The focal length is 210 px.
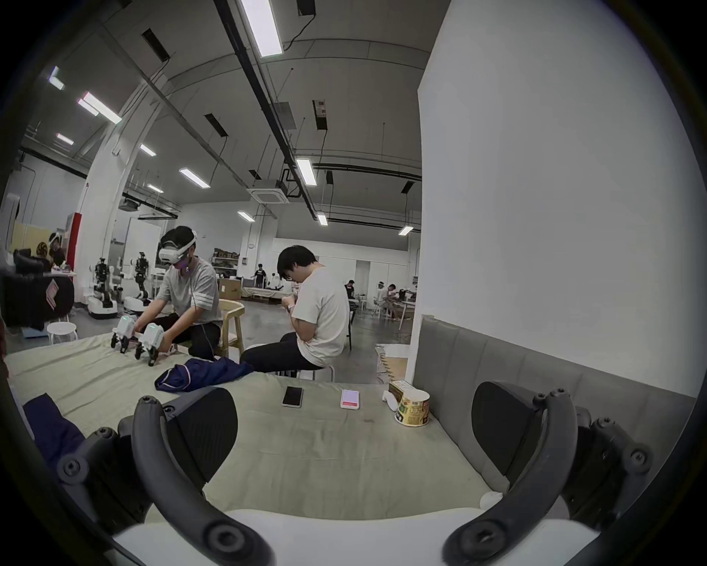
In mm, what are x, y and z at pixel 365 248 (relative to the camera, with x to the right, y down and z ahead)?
(505, -1486, 8773)

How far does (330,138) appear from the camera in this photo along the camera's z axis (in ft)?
17.67

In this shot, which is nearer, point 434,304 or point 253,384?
point 253,384

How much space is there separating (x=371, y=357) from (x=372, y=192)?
24.140 feet

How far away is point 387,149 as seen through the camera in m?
5.63

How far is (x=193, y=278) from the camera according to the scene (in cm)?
111.1

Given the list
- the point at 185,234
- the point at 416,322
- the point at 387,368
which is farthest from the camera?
the point at 387,368

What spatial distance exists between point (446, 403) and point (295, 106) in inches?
248.52

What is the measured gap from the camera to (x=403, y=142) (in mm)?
5202

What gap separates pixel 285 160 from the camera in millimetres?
4052

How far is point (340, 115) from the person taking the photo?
14.369 feet

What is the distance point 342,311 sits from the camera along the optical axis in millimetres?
1162

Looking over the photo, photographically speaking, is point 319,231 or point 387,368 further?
point 319,231

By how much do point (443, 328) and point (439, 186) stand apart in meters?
0.89

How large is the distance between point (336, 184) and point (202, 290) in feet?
26.39

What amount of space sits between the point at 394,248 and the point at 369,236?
4.012ft

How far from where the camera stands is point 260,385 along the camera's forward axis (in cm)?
80.6

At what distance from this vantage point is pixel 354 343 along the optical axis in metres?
3.85

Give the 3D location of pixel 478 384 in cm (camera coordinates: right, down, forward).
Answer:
(35.6, 28.7, 48.5)

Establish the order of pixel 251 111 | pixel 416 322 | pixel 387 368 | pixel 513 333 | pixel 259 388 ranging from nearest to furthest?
pixel 513 333
pixel 259 388
pixel 416 322
pixel 387 368
pixel 251 111

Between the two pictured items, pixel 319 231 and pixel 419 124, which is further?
pixel 319 231

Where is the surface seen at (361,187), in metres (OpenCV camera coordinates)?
(0.329, -4.005, 8.143)

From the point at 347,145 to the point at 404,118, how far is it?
6.905 ft
